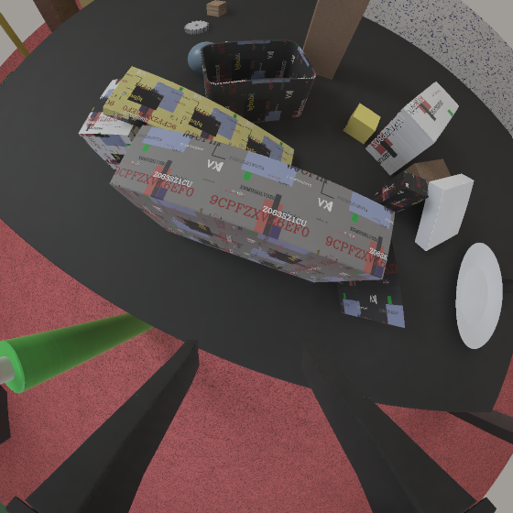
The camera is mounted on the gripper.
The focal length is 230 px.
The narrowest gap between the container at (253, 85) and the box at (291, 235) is 0.11m.
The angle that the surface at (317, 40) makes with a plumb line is 0 degrees.
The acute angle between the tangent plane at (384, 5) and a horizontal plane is 90 degrees.
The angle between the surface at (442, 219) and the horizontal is 45 degrees.
